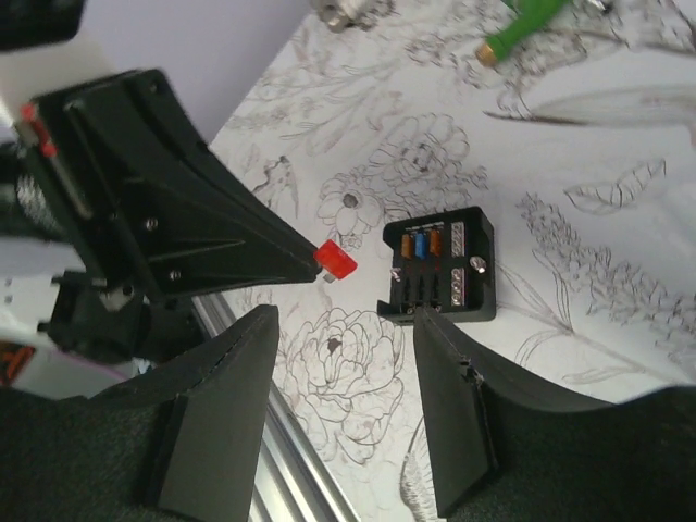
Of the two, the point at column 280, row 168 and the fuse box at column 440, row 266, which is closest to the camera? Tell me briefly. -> The fuse box at column 440, row 266 is in front.
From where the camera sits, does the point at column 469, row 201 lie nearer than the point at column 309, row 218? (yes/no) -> yes
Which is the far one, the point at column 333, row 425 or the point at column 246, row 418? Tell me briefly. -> The point at column 333, row 425 sits farther back.
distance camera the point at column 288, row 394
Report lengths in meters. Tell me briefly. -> The point at column 288, row 394 sits about 0.410 m away.
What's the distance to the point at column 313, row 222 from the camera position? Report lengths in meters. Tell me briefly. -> Roughly 0.477 m.
